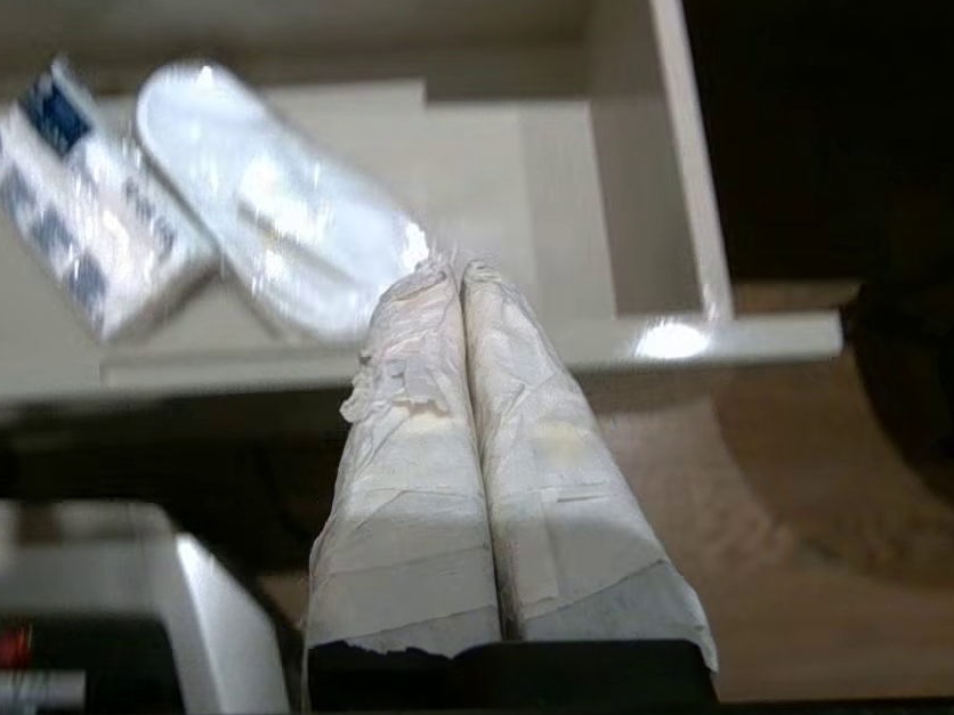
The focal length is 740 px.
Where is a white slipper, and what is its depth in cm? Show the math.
Position in the image: (317, 240)
Edges: (221, 250), (308, 142)
Apparent size = sqrt((308 - 221)^2 + (250 - 142)^2) = 139 px
Actual size: about 9.7 cm
Distance from the camera = focal length * actual size / apparent size = 740 * 9.7 / 139 = 51.6 cm
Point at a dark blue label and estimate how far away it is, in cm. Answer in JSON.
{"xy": [54, 116], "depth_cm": 53.5}
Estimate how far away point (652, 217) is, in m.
0.44
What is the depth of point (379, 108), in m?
0.56
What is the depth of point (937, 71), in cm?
101.6
